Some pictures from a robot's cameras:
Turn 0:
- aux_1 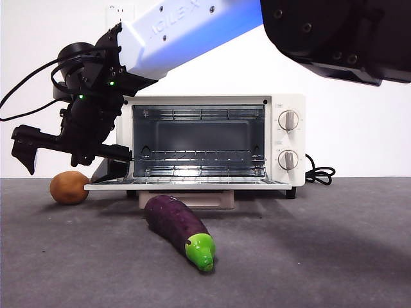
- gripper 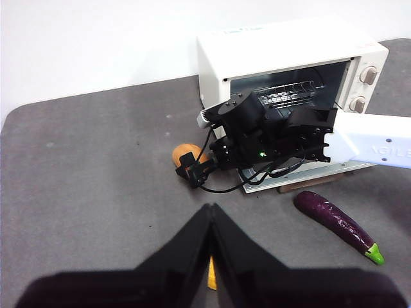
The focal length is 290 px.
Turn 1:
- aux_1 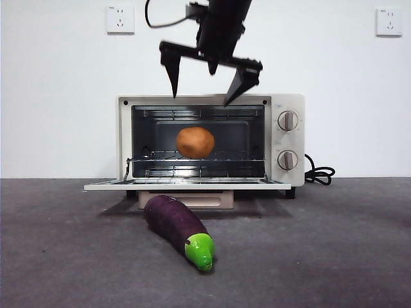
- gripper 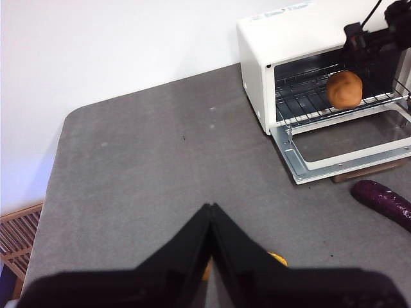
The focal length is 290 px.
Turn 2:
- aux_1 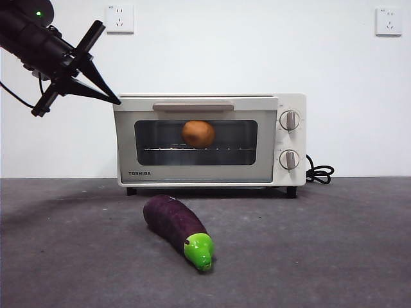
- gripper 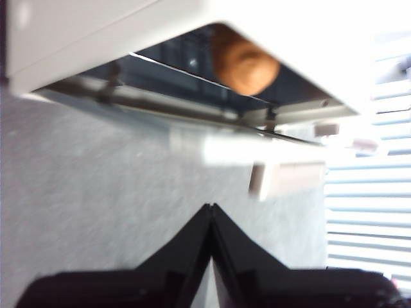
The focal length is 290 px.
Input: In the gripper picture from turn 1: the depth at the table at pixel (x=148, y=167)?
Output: The camera is 0.673 m from the table at pixel (x=148, y=167).
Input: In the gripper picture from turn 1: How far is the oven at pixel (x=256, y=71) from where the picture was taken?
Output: I'd say 0.567 m.
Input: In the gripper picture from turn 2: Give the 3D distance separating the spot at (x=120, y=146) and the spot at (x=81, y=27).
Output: roughly 0.176 m
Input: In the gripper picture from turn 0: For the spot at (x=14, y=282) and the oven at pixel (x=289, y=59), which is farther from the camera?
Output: The oven at pixel (x=289, y=59) is further.
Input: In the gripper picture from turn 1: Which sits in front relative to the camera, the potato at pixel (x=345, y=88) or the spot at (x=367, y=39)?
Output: The spot at (x=367, y=39), by the look of it.
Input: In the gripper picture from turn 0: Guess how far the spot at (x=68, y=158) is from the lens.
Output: Looks like 0.684 m.
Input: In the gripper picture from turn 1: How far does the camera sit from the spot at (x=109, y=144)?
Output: Looks like 0.757 m.
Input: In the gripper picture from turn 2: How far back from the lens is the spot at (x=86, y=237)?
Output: About 0.269 m from the camera.
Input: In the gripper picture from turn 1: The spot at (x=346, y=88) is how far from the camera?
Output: About 0.561 m.
